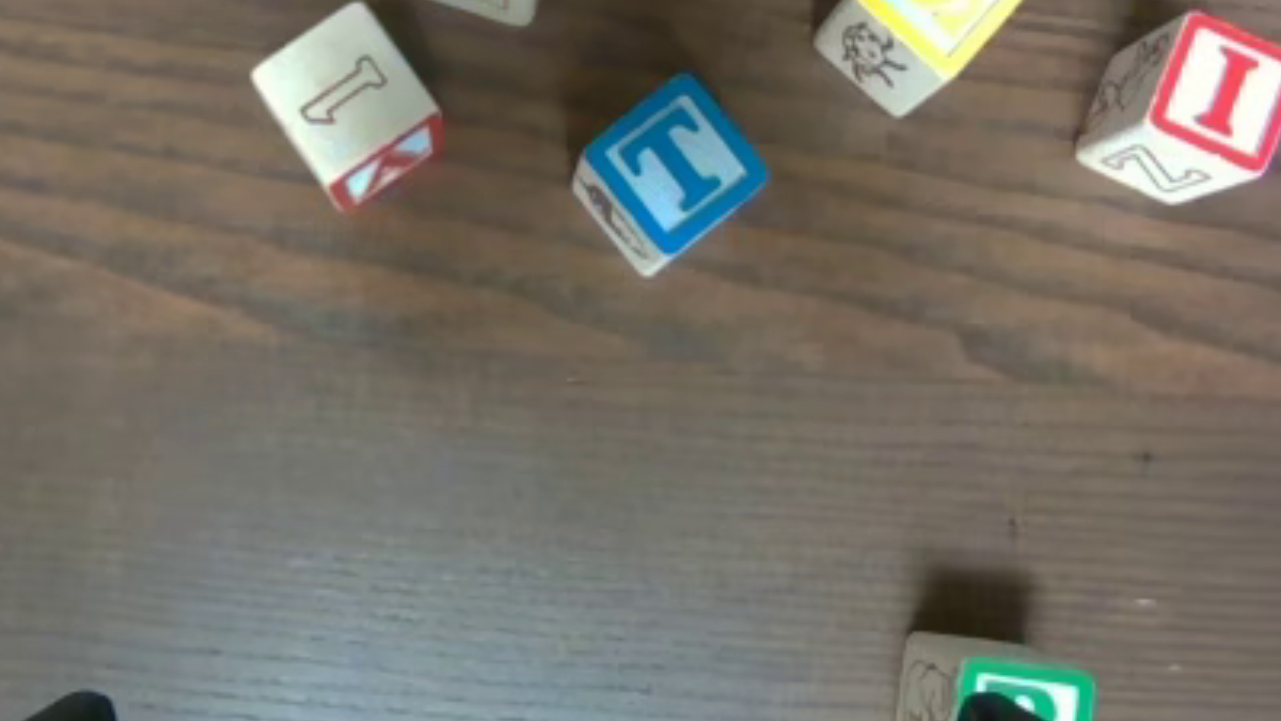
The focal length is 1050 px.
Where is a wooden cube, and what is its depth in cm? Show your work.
Location: (667, 177)
Edge pixels: (622, 119), (710, 229)
Apparent size = sqrt((710 - 622)**2 + (229 - 119)**2) = 141 px
True size ~ 3.0 cm
Depth = focal length * true size / apparent size = 1050 * 3.0 / 141 = 22.3 cm
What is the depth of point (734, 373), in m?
0.253
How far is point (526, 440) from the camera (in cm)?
25.0
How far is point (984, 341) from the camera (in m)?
0.256
